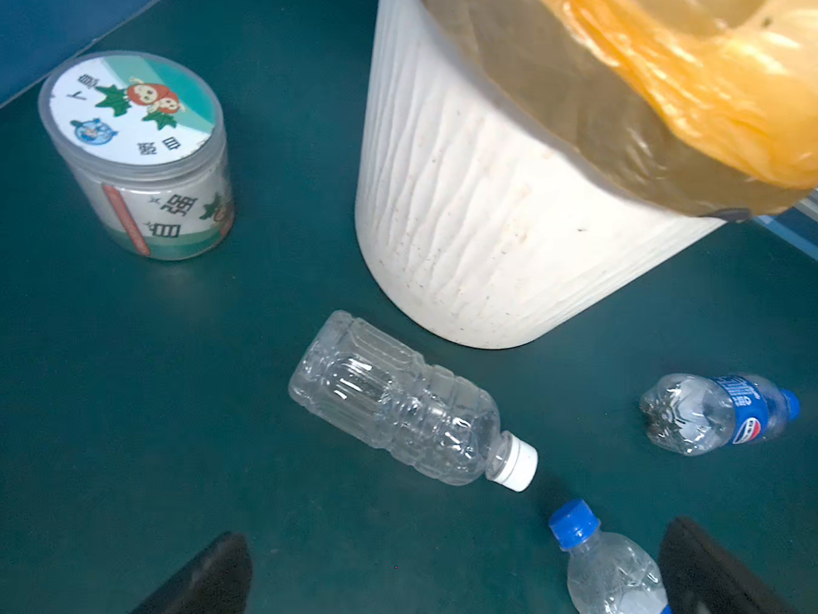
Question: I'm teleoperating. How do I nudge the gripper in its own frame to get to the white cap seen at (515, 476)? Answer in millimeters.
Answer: 42 mm right, then 121 mm down, then 121 mm forward

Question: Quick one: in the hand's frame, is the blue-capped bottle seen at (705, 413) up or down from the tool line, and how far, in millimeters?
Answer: 129 mm down

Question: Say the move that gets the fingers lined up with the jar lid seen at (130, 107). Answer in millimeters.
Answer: 168 mm left, then 76 mm up

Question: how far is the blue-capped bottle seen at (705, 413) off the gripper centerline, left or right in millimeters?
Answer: 201 mm right

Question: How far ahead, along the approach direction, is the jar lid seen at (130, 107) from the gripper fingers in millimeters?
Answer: 174 mm

